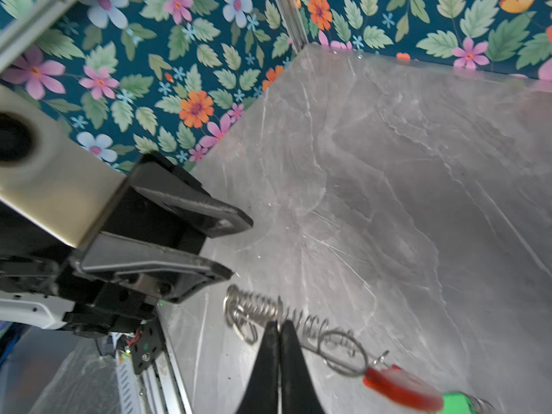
Measured from the camera, the spot at pixel (192, 328) is 44 cm away.
The segment joining the spot at pixel (288, 36) and the spot at pixel (125, 311) has a length of 81 cm.
The estimated depth of the spot at pixel (328, 122) from the camera is 51 cm.
Of the two, the spot at pixel (370, 277) and the spot at pixel (198, 17), the one nearest the camera is the spot at pixel (370, 277).
The photo places the spot at pixel (115, 387) at a depth of 45 cm.
In terms of distance to the camera, between the spot at pixel (125, 311) and the spot at pixel (288, 36) the larger belongs to the spot at pixel (288, 36).
A straight line from the spot at pixel (115, 387) to the spot at pixel (328, 122) would be 65 cm long.
The actual distance between the spot at pixel (192, 328) and the spot at pixel (198, 17) is close to 66 cm.
